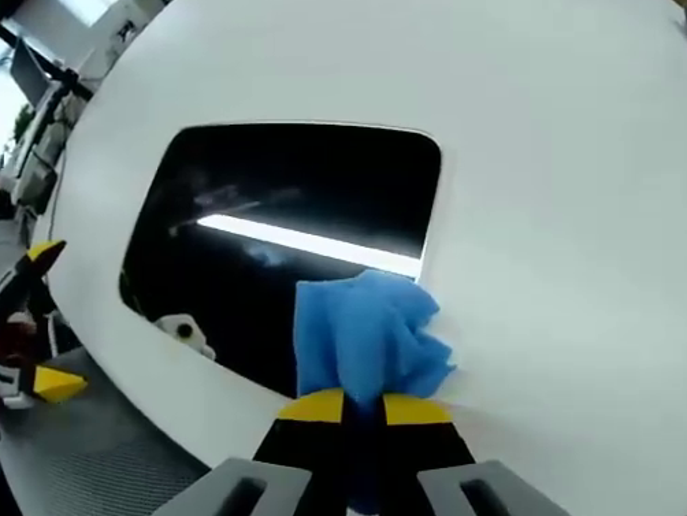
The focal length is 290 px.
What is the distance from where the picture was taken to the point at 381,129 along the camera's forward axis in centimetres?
16.0

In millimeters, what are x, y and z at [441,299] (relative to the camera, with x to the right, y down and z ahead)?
(48, 20, 134)

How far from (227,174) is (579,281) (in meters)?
0.227

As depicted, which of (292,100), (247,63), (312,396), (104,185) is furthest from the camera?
(104,185)

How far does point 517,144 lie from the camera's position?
0.459 feet

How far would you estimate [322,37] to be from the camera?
204mm

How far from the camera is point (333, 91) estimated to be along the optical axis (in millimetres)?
182

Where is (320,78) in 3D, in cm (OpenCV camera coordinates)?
(-1.8, -13.6, 18.9)

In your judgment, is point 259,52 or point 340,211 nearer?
point 340,211

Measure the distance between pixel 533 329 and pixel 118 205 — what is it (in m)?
0.357

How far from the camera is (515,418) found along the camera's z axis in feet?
0.365

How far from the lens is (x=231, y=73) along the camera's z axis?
8.82 inches

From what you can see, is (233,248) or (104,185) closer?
(233,248)

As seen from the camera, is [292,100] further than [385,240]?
Yes

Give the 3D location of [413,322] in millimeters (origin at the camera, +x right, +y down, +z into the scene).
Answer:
(27, 25, 108)

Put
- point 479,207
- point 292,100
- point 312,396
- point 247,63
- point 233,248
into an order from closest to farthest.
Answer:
point 312,396 < point 479,207 < point 233,248 < point 292,100 < point 247,63

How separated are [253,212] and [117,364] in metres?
0.193

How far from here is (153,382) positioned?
6.71 inches

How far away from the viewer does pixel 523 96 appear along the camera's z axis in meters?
0.146

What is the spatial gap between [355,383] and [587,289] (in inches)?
5.17

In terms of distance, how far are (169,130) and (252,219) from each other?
169 mm

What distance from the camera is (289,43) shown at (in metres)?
0.213

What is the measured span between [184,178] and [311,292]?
15.7 centimetres
